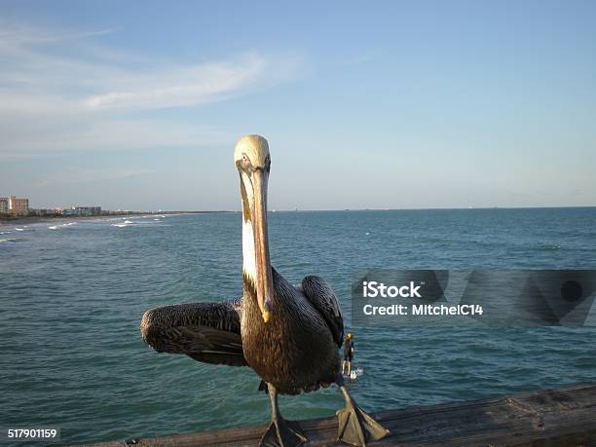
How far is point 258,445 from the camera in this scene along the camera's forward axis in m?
3.18

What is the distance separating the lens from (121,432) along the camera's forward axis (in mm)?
8781

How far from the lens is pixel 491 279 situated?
3003cm

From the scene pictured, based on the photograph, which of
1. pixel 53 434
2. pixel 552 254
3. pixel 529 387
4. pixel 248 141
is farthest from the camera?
pixel 552 254

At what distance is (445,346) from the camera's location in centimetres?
1518

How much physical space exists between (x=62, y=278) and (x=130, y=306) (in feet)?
34.5

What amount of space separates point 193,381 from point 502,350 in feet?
32.1

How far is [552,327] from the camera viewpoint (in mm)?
18047

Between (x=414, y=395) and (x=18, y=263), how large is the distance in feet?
105

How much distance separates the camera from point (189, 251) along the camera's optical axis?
42656 millimetres

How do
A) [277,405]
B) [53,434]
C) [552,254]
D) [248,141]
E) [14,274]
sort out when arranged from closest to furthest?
[248,141], [277,405], [53,434], [14,274], [552,254]

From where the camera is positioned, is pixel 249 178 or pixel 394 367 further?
pixel 394 367

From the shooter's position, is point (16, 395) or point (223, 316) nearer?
point (223, 316)

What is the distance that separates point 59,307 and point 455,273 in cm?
2601

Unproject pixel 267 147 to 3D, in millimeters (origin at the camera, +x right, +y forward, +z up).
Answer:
(-188, 2877, 467)

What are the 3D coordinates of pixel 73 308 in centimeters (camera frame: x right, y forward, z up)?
(-878, 1833, -332)

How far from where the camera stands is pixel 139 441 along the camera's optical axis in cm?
320

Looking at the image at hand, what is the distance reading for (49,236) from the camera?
66438mm

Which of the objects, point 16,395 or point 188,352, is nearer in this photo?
point 188,352

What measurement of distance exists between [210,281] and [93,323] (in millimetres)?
8014

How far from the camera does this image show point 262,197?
9.29ft

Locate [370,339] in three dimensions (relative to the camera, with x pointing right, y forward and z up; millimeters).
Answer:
(2380, 15367, -3802)

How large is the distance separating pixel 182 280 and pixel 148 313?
20179 mm
